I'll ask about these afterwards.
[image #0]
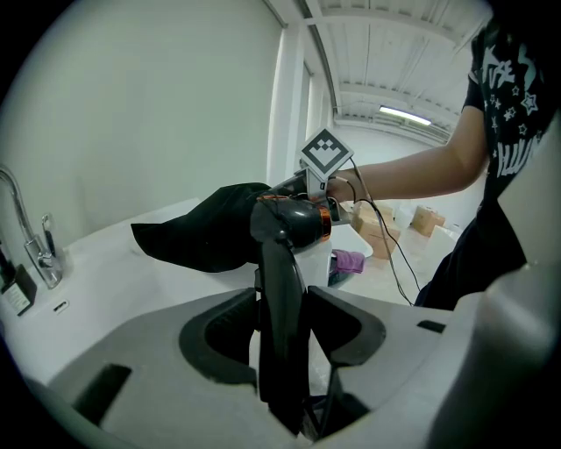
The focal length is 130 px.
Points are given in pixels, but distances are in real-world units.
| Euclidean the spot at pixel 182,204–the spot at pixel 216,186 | 0.32 m |
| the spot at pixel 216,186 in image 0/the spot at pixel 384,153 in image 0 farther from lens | The spot at pixel 384,153 in image 0 |
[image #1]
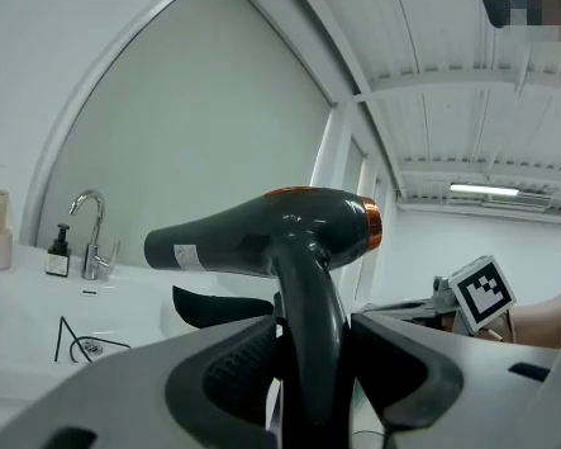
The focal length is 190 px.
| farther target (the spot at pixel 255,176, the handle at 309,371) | The spot at pixel 255,176 |
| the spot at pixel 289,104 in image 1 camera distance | 1.37 m |
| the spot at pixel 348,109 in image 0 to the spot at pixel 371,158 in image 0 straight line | 1.55 m |
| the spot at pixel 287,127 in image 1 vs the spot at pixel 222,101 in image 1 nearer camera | The spot at pixel 222,101 in image 1 |
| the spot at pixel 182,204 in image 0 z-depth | 0.41 m |
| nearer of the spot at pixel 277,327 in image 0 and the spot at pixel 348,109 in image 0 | The spot at pixel 277,327 in image 0 |
